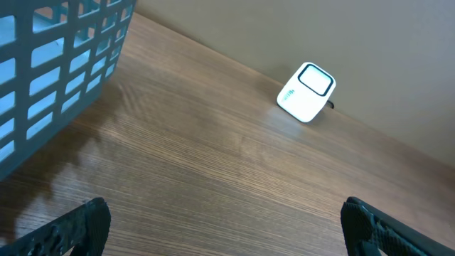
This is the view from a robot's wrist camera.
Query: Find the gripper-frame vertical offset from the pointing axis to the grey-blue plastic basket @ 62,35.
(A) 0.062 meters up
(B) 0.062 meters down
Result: (A) 0.062 meters up
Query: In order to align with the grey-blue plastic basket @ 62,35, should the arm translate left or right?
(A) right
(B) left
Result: (B) left
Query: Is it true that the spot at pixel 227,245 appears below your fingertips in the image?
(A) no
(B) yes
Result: (B) yes
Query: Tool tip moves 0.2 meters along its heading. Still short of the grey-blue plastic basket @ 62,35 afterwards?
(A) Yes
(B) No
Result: (B) No
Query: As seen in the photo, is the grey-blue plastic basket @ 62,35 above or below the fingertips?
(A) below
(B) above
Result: (B) above
